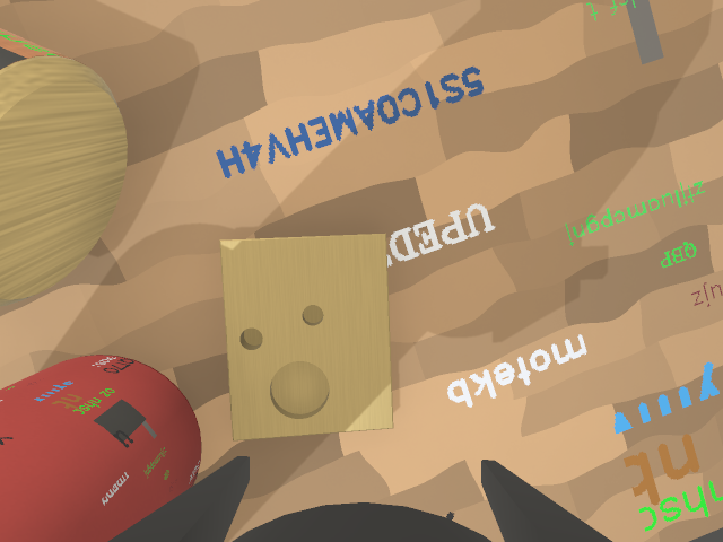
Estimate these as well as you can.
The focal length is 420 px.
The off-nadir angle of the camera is 6°.
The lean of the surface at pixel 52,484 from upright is 0°.
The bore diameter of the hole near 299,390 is 0.022 m.
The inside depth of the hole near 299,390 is 0.005 m.
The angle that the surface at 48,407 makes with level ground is 90°.
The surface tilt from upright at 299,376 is 90°.
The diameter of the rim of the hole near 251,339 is 0.008 m.
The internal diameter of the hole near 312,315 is 0.008 m.
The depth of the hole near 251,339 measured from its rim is 0.007 m.
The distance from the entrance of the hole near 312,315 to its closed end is 0.005 m.
